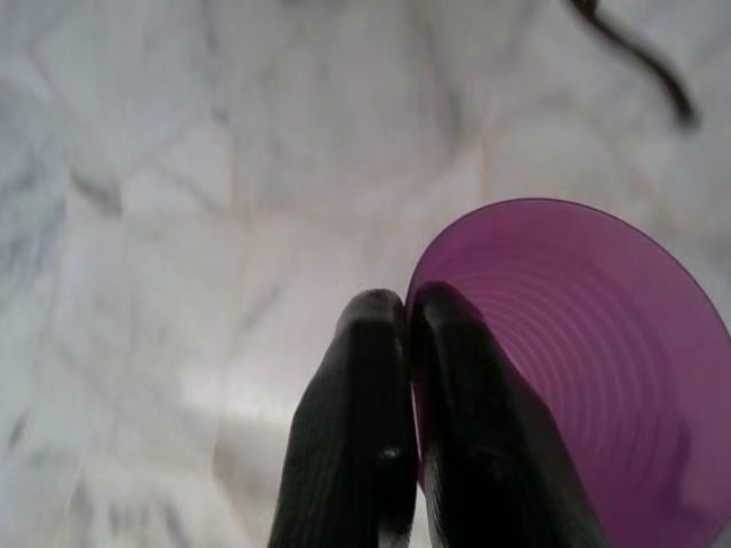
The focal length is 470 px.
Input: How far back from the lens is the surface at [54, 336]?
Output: ~76 centimeters
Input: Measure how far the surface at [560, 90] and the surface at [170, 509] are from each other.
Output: ~86 centimeters
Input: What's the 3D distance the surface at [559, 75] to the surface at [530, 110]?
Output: ~8 centimeters
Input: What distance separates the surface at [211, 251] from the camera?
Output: ~73 centimeters
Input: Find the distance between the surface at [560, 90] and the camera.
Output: ~69 centimeters
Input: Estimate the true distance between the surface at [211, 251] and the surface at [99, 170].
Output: ~25 centimeters
